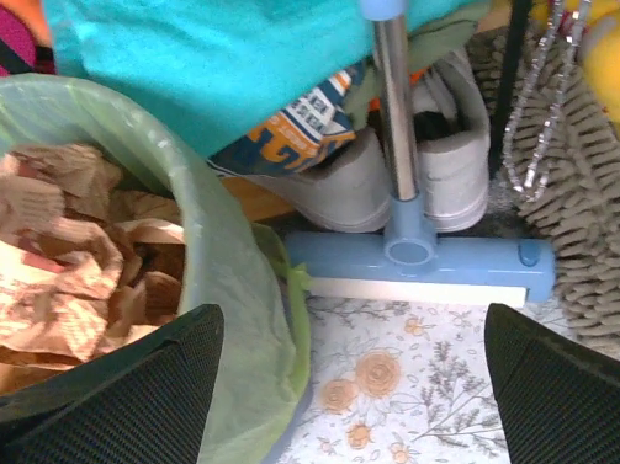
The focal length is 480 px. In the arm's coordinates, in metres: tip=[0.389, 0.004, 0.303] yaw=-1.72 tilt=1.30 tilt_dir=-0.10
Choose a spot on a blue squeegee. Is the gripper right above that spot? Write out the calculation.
Blue squeegee: at (412, 259)
Where the gripper would land: (415, 409)
Offset right in the picture ≈ 0.009 m
Offset up in the picture ≈ 0.108 m
Picture right, in the arm's axes = (cos(yaw), sin(yaw)) = (cos(-1.72), sin(-1.72)) = (-0.149, -0.989)
Picture up, in the arm's axes = (-sin(yaw), cos(yaw)) = (0.989, -0.149)
Move = offset right × picture right + offset up × picture up = 0.009 × (-0.149, -0.989) + 0.108 × (0.989, -0.149) = (0.105, -0.025) m
Target = tip + move = (0.389, 0.004) + (0.105, -0.025) = (0.494, -0.021) m
Distance to move = √(0.105² + (-0.025)²) = 0.108 m
Lined up (within 0.02 m)? 0.108 ≥ 0.02, so no
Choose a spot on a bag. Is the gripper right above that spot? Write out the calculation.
Bag: at (233, 307)
Where the gripper would land: (415, 409)
Offset right in the picture ≈ -0.063 m
Offset up in the picture ≈ 0.021 m
Picture right, in the arm's axes = (cos(yaw), sin(yaw)) = (cos(-1.72), sin(-1.72)) = (-0.149, -0.989)
Picture up, in the arm's axes = (-sin(yaw), cos(yaw)) = (0.989, -0.149)
Move = offset right × picture right + offset up × picture up = -0.063 × (-0.149, -0.989) + 0.021 × (0.989, -0.149) = (0.030, 0.059) m
Target = tip + move = (0.389, 0.004) + (0.030, 0.059) = (0.419, 0.063) m
Distance to move = √(0.030² + 0.059²) = 0.066 m
Lined up (within 0.02 m)? 0.066 ≥ 0.02, so no
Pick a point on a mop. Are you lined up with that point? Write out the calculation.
Mop: at (597, 234)
Where the gripper would land: (415, 409)
Offset right in the picture ≈ 0.155 m
Offset up in the picture ≈ 0.121 m
Picture right, in the arm's axes = (cos(yaw), sin(yaw)) = (cos(-1.72), sin(-1.72)) = (-0.149, -0.989)
Picture up, in the arm's axes = (-sin(yaw), cos(yaw)) = (0.989, -0.149)
Move = offset right × picture right + offset up × picture up = 0.155 × (-0.149, -0.989) + 0.121 × (0.989, -0.149) = (0.097, -0.171) m
Target = tip + move = (0.389, 0.004) + (0.097, -0.171) = (0.486, -0.167) m
Distance to move = √(0.097² + (-0.171)²) = 0.197 m
Lined up (within 0.02 m)? 0.197 ≥ 0.02, so no
